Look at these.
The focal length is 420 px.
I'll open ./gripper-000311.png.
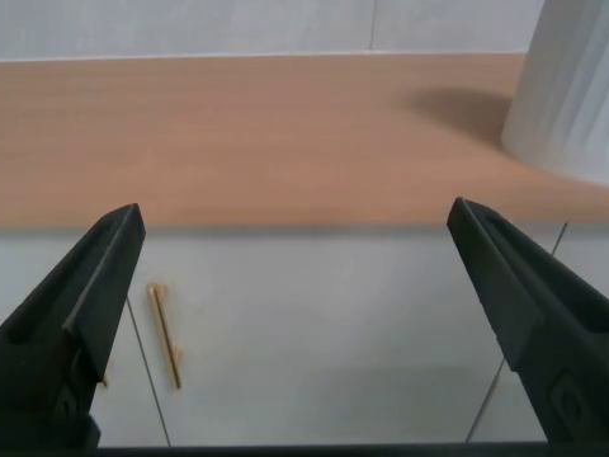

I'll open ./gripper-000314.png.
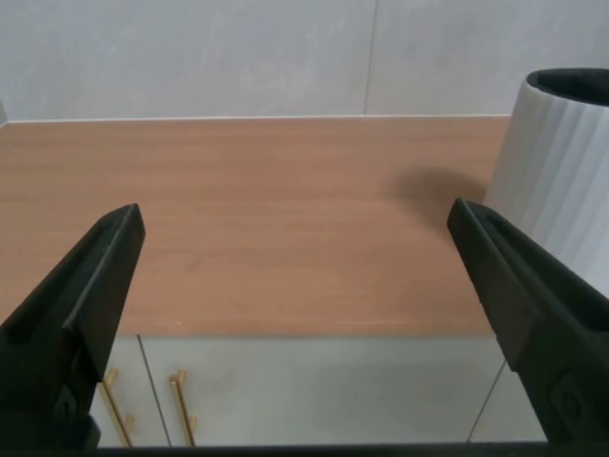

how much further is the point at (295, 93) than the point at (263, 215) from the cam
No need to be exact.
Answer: about 12 inches
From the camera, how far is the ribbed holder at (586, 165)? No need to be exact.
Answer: about 14 inches
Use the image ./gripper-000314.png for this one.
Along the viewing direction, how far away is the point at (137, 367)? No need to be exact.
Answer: about 17 inches
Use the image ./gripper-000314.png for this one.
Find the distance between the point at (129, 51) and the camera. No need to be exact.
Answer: about 31 inches
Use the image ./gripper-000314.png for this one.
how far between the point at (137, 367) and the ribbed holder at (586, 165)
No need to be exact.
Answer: about 18 inches
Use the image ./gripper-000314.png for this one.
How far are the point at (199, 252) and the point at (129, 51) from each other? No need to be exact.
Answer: about 21 inches
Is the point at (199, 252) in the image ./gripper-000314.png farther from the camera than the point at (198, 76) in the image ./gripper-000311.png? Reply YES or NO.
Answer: NO
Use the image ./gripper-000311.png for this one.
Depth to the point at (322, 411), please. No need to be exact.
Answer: about 21 inches
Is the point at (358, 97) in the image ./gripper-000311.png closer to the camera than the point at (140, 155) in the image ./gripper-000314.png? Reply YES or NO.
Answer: YES
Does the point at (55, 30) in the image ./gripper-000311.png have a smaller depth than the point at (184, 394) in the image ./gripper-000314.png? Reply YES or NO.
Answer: NO
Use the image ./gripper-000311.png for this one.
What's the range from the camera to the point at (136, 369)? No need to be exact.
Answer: about 18 inches
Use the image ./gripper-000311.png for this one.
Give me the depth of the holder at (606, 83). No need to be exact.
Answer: about 13 inches
